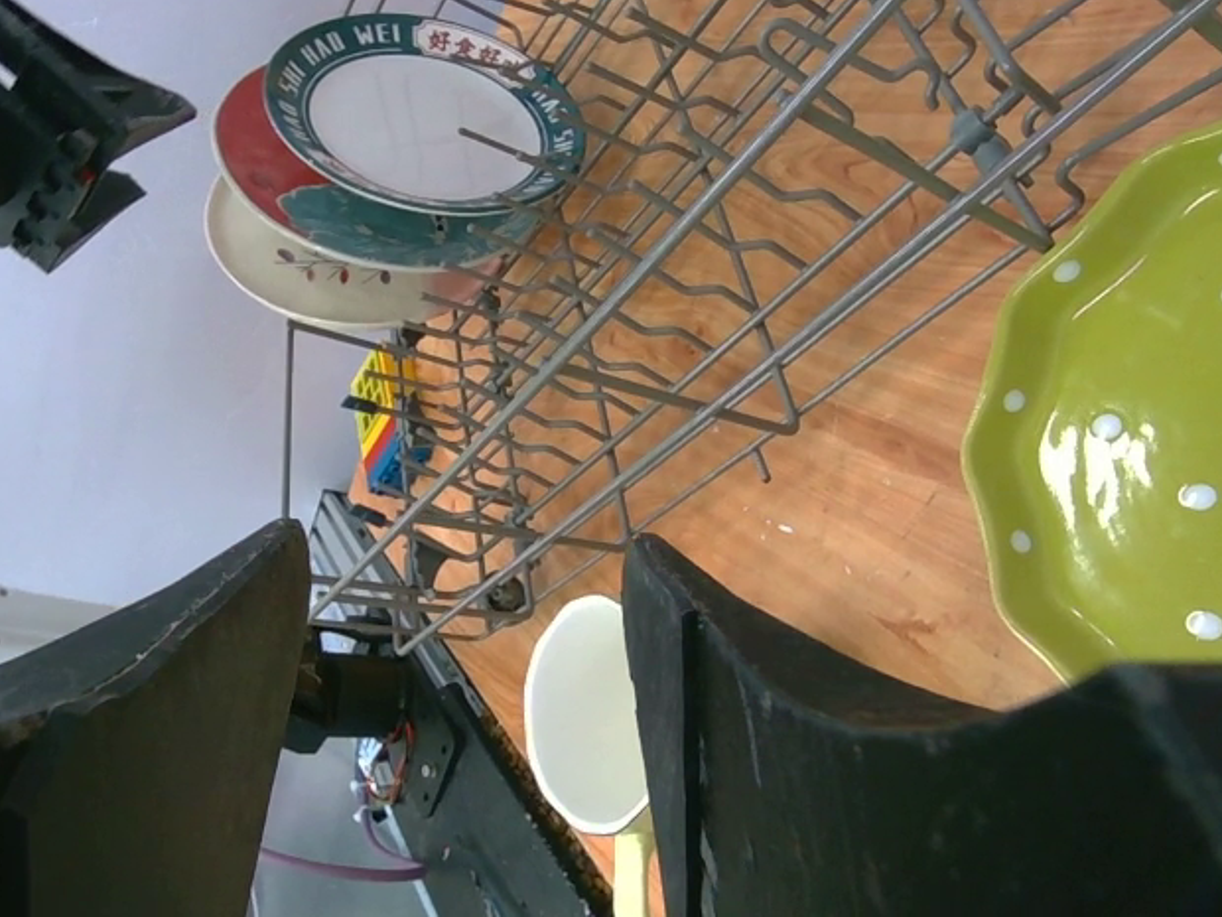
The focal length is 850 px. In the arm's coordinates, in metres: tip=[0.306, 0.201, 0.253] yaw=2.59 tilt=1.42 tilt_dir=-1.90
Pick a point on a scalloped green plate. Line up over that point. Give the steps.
Scalloped green plate: pixel (1189, 407)
Going straight down, the gripper lands at: (1038, 648)
Offset right in the picture ≈ 0.053 m
Offset up in the picture ≈ 0.059 m
Picture right, in the arm's axes = (cos(yaw), sin(yaw)) = (cos(2.59), sin(2.59)) = (-0.852, 0.524)
Picture up, in the arm's axes = (-sin(yaw), cos(yaw)) = (-0.524, -0.852)
Move = offset right × picture right + offset up × picture up = 0.053 × (-0.852, 0.524) + 0.059 × (-0.524, -0.852) = (-0.076, -0.022) m
Goal = tip + move = (0.306, 0.201) + (-0.076, -0.022) = (0.230, 0.179) m
Length of the move = √((-0.076)² + (-0.022)²) = 0.079 m
Lined up to begin with (within 0.02 m)? 0.079 ≥ 0.02, so no
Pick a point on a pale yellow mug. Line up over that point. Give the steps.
Pale yellow mug: pixel (586, 708)
Going straight down, the gripper lands at: (1038, 648)
Offset right in the picture ≈ -0.152 m
Offset up in the picture ≈ -0.004 m
Picture right, in the arm's axes = (cos(yaw), sin(yaw)) = (cos(2.59), sin(2.59)) = (-0.852, 0.524)
Picture up, in the arm's axes = (-sin(yaw), cos(yaw)) = (-0.524, -0.852)
Move = offset right × picture right + offset up × picture up = -0.152 × (-0.852, 0.524) + (-0.004) × (-0.524, -0.852) = (0.132, -0.076) m
Goal = tip + move = (0.306, 0.201) + (0.132, -0.076) = (0.438, 0.125) m
Length of the move = √(0.132² + (-0.076)²) = 0.152 m
Lined up to begin with (within 0.02 m)? 0.152 ≥ 0.02, so no
